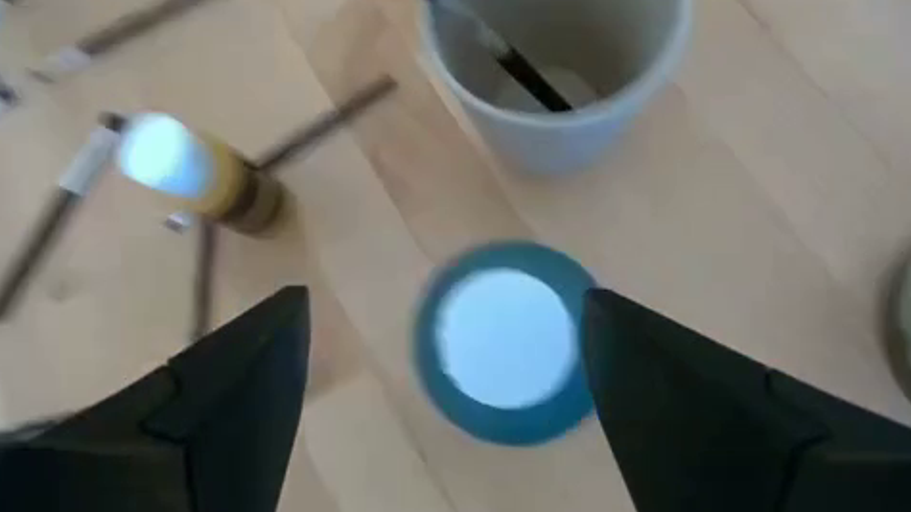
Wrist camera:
The white cap at 163,158 is approximately 0.035 m in width.
From the viewpoint of this photo, the thin dark-handled paintbrush at 93,158 is 0.347 m away.
The white cap at 163,158 is at a depth of 0.223 m.
